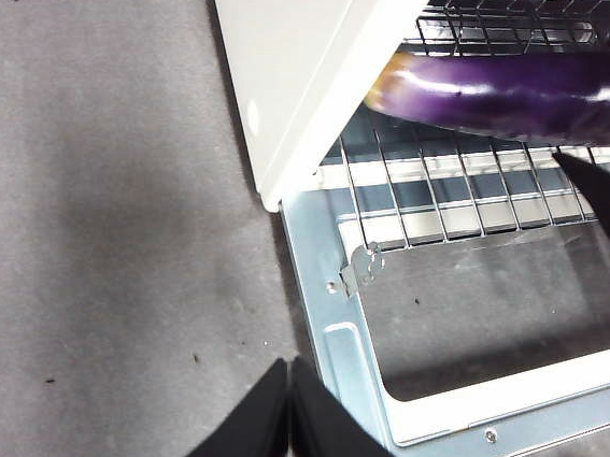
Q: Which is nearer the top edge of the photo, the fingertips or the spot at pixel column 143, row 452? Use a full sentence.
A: The fingertips are closer to the top edge than the spot at pixel column 143, row 452.
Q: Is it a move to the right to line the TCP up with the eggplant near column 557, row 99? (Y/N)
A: Y.
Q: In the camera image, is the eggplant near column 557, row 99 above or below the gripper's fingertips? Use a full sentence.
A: The eggplant near column 557, row 99 appears above the gripper's fingertips in the camera image.
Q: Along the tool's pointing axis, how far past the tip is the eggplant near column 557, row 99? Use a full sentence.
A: The approach depth from the fingertips to the eggplant near column 557, row 99 is about 17.1 cm.
